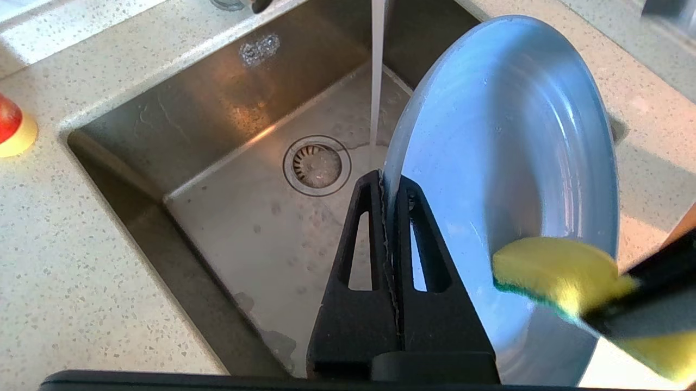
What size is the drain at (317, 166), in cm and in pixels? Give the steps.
Actual size ≈ 11.5 cm
Endpoints: (283, 166), (350, 166)
Size in pixels = 350 − 283 = 67 px
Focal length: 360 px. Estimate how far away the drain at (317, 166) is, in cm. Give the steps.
Distance = focal length × actual size ÷ size in pixels = 360 × 11.5 ÷ 67 = 61.8 cm
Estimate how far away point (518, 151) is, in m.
0.219
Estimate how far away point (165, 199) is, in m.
0.565
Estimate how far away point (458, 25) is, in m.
0.518
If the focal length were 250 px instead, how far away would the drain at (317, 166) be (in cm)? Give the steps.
Distance = focal length × actual size ÷ size in pixels = 250 × 11.5 ÷ 67 = 42.9 cm
